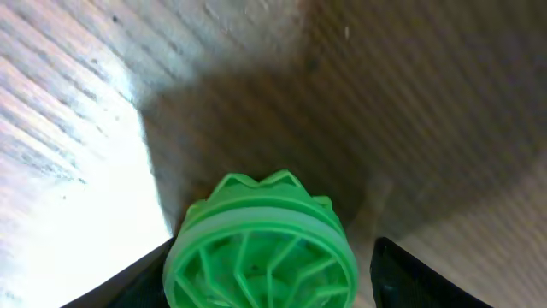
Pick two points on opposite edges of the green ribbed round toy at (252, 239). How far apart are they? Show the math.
Physical size ≈ 4.2 cm
Endpoints: (177, 239), (346, 239)
Size in the image = 346 − 177 = 169 px
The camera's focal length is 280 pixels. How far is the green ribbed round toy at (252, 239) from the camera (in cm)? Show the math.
Depth = focal length × physical size ÷ size in the image = 280 × 4.2 ÷ 169 = 7.0 cm
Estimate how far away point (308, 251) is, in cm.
6.8
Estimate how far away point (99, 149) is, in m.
0.078
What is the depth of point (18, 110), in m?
0.072
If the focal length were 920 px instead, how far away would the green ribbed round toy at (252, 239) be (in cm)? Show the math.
Depth = focal length × physical size ÷ size in the image = 920 × 4.2 ÷ 169 = 22.9 cm
